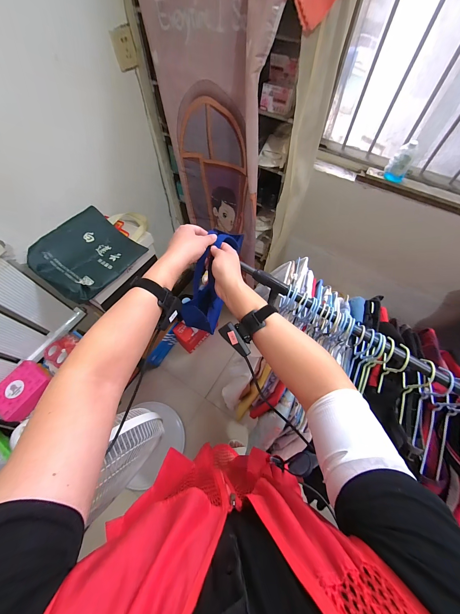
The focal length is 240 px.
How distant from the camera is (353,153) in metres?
1.120

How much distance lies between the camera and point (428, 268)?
1289mm

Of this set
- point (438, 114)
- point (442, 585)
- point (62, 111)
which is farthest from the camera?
point (438, 114)

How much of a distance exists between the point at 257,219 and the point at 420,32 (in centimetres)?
78.9

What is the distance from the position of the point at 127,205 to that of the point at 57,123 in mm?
359

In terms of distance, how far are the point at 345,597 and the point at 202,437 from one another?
4.767 feet

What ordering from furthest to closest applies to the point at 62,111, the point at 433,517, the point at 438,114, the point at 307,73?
the point at 438,114 → the point at 62,111 → the point at 307,73 → the point at 433,517

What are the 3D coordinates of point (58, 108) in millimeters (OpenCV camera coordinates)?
(-542, -624, 753)

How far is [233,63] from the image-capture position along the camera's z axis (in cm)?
71.0

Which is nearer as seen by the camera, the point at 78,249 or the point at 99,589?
the point at 99,589

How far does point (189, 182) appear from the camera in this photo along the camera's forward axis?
3.613 feet

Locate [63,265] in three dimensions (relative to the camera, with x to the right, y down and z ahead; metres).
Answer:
(-0.605, -0.152, 0.867)

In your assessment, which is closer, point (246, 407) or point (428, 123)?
point (246, 407)

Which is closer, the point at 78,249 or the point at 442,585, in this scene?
the point at 442,585

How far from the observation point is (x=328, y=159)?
45.09 inches

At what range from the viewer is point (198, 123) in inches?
39.40

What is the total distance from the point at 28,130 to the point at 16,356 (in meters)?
0.804

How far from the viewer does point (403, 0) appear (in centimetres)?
78.4

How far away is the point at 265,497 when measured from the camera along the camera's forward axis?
1.007 feet

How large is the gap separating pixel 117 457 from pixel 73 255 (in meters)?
0.734

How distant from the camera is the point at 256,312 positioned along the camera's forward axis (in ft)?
1.394

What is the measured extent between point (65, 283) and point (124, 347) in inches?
25.34

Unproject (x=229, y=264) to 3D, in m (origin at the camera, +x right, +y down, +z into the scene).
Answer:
(-0.001, -0.081, 0.460)
